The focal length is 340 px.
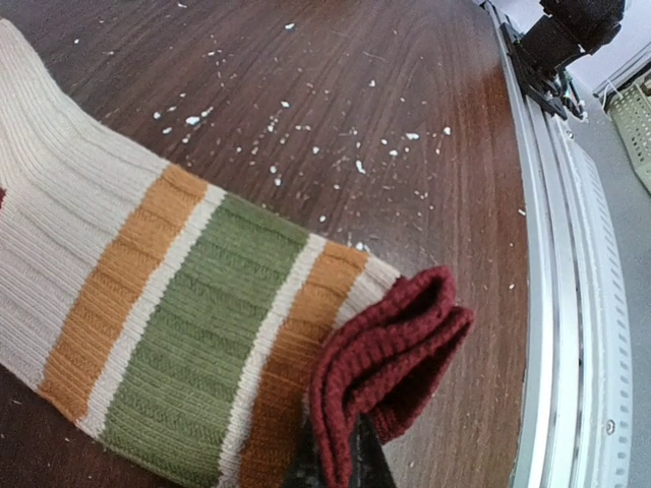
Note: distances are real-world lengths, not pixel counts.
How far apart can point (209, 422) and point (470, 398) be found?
0.101 m

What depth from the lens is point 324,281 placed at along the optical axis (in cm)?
10.7

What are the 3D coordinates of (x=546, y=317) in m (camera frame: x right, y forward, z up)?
(0.117, 0.163, -0.035)

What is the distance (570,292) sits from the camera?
0.181 m

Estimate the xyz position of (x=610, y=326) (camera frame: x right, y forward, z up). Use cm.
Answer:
(19.8, 18.7, -5.2)

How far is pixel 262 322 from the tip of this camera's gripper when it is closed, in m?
0.039

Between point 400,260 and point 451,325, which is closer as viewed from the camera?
point 451,325

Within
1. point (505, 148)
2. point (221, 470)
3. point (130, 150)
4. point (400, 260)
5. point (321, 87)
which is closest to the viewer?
point (221, 470)

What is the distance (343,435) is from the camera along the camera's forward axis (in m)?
0.070

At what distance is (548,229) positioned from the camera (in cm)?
19.7

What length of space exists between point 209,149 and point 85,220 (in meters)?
0.055

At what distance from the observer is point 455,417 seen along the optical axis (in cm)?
11.9

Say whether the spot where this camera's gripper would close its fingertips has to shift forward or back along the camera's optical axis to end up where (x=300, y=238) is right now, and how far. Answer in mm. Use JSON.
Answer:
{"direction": "forward", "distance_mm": 21}

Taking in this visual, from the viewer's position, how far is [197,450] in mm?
77

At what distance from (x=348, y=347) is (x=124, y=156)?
0.101m

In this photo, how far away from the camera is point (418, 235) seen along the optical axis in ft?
0.482

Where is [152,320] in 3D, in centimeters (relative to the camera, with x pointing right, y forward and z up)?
(-5.2, 8.7, -1.9)

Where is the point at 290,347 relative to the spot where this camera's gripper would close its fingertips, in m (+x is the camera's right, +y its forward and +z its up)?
(-0.014, 0.001, 0.026)

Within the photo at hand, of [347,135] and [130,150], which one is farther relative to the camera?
[347,135]

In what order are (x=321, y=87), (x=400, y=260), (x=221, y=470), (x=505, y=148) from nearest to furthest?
1. (x=221, y=470)
2. (x=400, y=260)
3. (x=321, y=87)
4. (x=505, y=148)

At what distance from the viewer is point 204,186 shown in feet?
0.363

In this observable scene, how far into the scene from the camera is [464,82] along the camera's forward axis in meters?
0.233

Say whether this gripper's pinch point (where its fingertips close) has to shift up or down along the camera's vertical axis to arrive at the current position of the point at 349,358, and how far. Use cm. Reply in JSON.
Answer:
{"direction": "up", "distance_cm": 2.7}

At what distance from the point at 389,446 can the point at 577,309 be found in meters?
0.156

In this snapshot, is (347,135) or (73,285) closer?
(73,285)

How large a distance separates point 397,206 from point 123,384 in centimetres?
12.5

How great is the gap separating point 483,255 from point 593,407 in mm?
123
